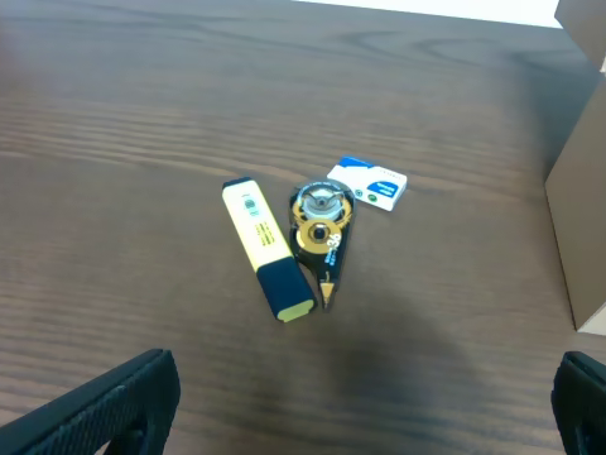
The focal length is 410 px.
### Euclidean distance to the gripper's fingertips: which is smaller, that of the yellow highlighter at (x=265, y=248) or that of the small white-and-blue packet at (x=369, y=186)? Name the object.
yellow highlighter

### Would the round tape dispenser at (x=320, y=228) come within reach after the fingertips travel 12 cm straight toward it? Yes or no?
No

